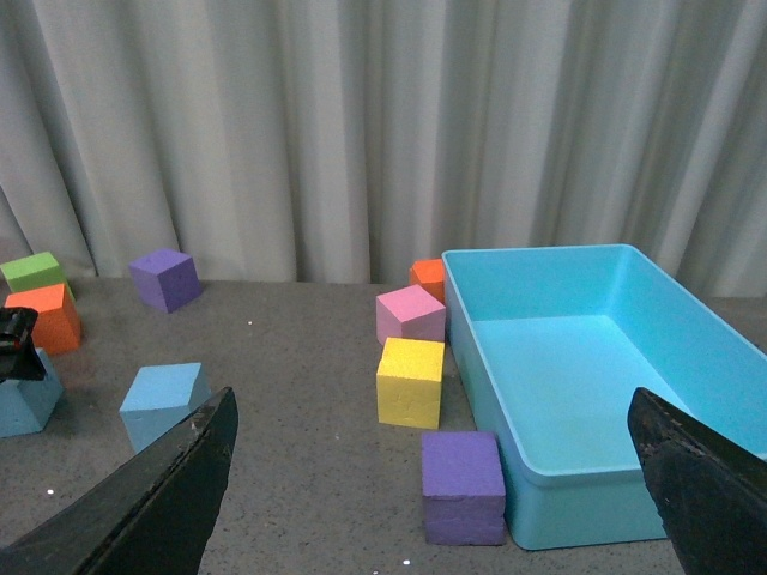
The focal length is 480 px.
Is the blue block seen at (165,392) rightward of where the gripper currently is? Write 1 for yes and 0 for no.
0

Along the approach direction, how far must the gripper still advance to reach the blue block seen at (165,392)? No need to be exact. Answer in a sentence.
For the fingertips to be even with the blue block seen at (165,392), the arm must advance 9 in.

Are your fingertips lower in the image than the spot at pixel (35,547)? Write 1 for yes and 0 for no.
0.

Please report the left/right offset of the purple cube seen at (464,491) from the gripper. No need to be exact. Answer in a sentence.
To line the gripper up with the purple cube seen at (464,491), it needs to move 2 in right.

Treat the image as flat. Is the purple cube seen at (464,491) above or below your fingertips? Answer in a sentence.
In the image, the purple cube seen at (464,491) is below the fingertips.

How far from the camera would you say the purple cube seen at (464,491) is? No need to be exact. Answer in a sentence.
The picture puts the purple cube seen at (464,491) at a depth of 13 in.

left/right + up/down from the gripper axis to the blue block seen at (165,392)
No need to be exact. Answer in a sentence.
To line the gripper up with the blue block seen at (165,392) in its own frame, it should move 8 in left and 8 in down.

